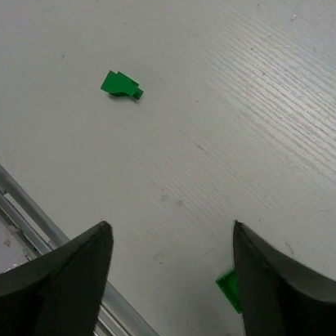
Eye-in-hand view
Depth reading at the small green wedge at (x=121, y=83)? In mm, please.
286 mm
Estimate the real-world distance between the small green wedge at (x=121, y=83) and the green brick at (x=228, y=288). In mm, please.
199 mm
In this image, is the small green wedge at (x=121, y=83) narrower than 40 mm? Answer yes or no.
yes
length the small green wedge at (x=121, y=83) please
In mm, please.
35 mm
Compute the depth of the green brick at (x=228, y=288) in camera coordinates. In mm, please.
258 mm
